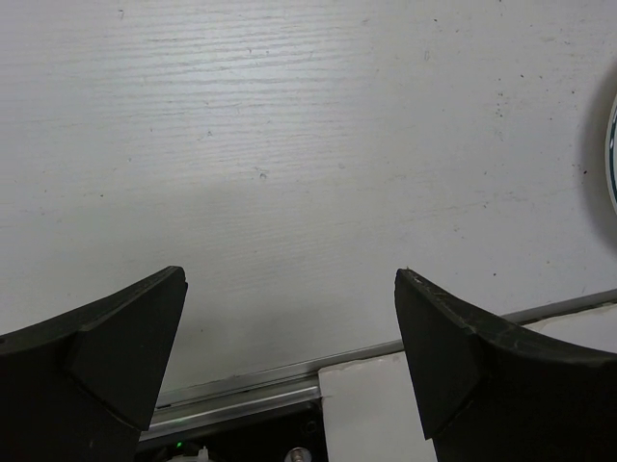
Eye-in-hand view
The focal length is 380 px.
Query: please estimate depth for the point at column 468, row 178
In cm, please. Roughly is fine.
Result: 28 centimetres
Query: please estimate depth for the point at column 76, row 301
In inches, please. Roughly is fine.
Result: 9 inches
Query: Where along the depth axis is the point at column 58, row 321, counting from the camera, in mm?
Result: 88 millimetres
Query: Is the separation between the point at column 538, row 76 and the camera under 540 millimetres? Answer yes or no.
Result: yes
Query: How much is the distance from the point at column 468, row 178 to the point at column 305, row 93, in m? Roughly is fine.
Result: 0.13 metres
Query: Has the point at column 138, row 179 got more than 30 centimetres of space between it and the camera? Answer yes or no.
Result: no
